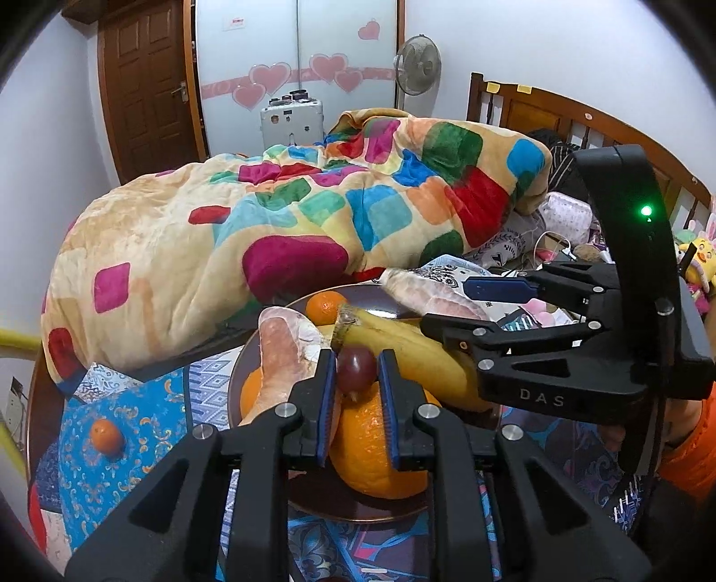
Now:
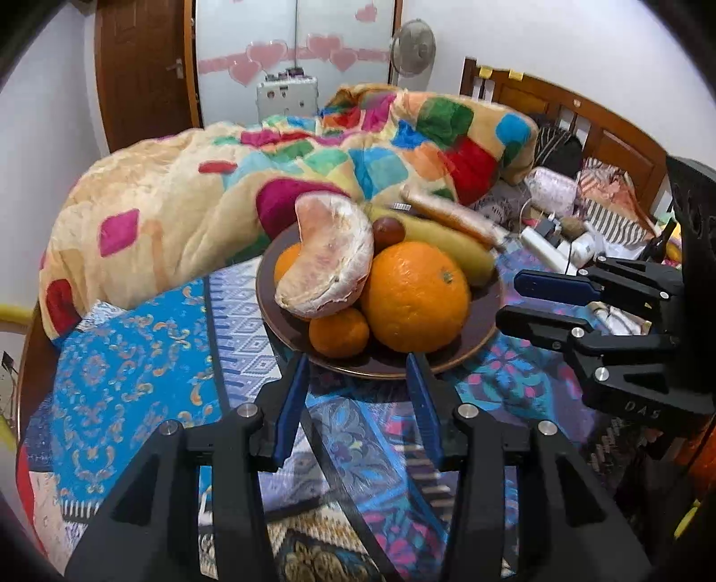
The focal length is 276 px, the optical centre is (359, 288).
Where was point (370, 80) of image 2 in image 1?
[374, 104]
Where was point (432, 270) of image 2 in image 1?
hidden
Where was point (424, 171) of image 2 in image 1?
[429, 213]
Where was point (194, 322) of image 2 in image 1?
[176, 422]
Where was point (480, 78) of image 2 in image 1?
[488, 93]
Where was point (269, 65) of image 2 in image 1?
[273, 88]
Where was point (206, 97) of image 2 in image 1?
[211, 122]
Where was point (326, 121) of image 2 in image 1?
[329, 150]
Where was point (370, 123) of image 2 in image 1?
[374, 154]
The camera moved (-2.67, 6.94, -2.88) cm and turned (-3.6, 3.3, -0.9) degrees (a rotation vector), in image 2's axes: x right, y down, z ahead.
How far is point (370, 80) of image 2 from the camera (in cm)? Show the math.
In image 1: (374, 104)
Lens distortion: too large to triangulate
Depth by eye: about 167.0 cm
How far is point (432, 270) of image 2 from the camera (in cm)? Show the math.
In image 1: hidden, so can't triangulate
Depth by eye: about 14.3 cm
